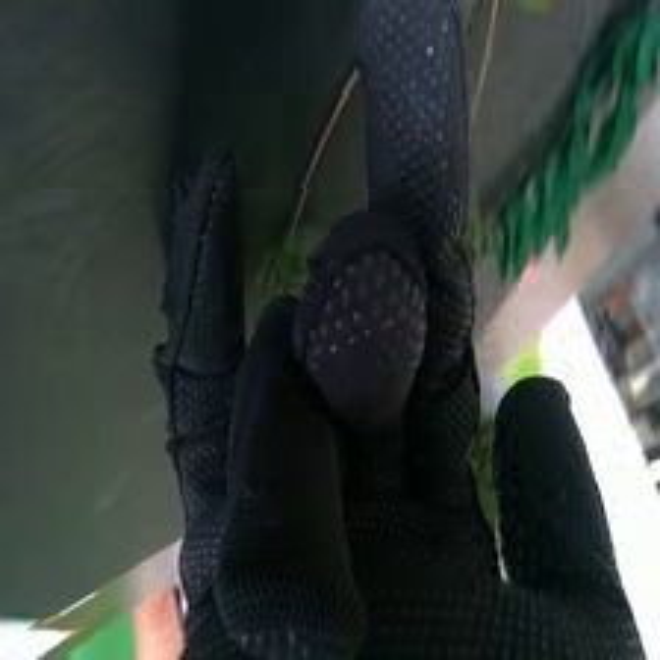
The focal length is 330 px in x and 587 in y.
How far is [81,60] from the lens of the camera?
89 millimetres

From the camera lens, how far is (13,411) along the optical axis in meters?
0.137

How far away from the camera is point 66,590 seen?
0.798ft

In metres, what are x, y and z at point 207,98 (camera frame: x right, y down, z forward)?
(-0.042, -0.043, 0.111)

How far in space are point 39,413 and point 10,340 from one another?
0.032 m

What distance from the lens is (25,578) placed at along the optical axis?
0.675 feet

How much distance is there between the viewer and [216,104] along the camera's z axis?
0.372ft

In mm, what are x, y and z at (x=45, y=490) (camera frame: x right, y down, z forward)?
(-149, 47, 171)

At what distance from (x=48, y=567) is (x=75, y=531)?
2.6 cm

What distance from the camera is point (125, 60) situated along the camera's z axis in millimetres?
94

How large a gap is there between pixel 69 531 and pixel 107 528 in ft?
0.081

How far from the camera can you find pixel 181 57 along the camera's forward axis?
0.330 feet

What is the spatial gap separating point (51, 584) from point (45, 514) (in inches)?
2.84

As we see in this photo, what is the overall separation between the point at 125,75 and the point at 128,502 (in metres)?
0.182

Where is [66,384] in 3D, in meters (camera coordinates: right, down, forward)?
(-0.116, 0.014, 0.143)

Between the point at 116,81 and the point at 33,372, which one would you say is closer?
the point at 116,81

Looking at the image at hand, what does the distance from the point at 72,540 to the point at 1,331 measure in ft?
0.426

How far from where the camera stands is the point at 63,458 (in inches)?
6.53

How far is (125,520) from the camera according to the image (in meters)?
0.232
